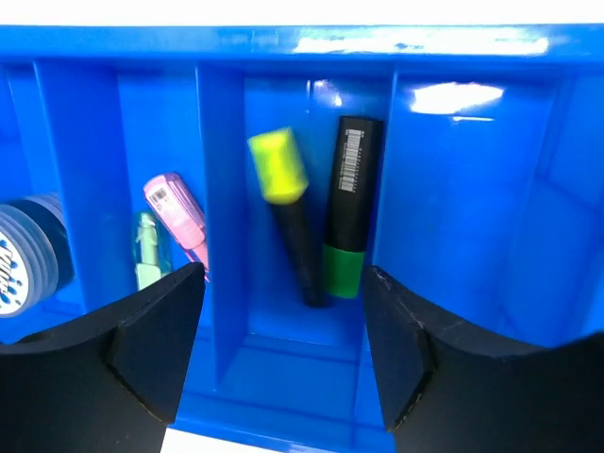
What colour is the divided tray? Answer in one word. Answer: Blue
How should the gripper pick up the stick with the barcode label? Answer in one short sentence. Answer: Close the fingers gently across its narrow sides and lift it straight up.
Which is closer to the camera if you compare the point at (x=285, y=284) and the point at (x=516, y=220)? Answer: The point at (x=516, y=220)
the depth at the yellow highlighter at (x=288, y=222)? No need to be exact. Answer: 21 centimetres
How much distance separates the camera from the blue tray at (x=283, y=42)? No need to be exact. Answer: 13 centimetres
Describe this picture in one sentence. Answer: Two dark gripper fingers reach over a divided tray holding a few marker-like sticks, some smaller pastel items and a round object with a printed face.
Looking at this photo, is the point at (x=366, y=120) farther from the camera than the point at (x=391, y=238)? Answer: Nope
